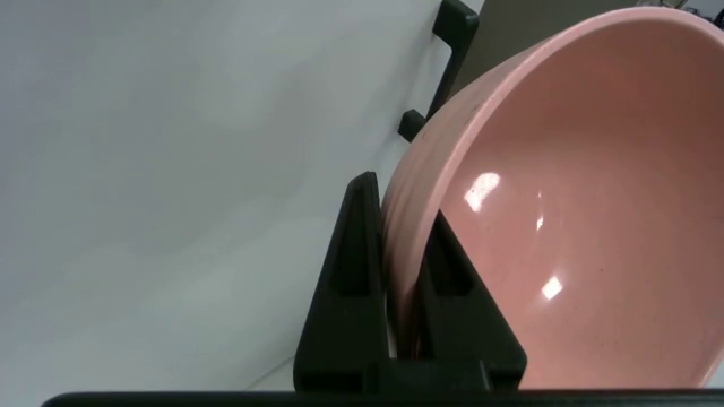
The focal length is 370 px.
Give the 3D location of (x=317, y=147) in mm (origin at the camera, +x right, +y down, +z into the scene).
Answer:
(-26, -38, 234)

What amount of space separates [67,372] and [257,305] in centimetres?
14.4

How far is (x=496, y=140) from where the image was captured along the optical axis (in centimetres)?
13.7

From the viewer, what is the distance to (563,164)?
0.482 ft

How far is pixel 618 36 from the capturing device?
0.09 m

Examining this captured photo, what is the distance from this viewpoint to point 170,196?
0.19m

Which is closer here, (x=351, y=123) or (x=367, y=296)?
(x=367, y=296)

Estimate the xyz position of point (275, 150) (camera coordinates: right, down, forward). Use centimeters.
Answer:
(-4.8, -3.3, 21.3)

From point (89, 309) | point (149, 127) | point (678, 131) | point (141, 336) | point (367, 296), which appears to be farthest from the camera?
point (141, 336)

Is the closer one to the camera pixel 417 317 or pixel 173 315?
pixel 417 317

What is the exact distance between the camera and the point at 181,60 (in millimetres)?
143

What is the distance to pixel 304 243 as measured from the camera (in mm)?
320

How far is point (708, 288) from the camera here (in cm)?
13.6

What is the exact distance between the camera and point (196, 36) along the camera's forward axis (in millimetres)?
140

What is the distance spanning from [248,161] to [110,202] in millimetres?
68

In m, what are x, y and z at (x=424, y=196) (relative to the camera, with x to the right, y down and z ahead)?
(0.014, -0.003, 0.079)

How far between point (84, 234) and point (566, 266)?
0.709 ft

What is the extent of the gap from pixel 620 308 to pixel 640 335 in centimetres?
1.2

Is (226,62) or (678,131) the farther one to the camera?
(226,62)

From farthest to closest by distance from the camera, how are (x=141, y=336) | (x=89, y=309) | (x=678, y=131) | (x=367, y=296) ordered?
(x=141, y=336), (x=89, y=309), (x=678, y=131), (x=367, y=296)

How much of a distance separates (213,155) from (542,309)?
0.17 metres

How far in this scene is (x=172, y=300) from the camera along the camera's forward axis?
0.26 m
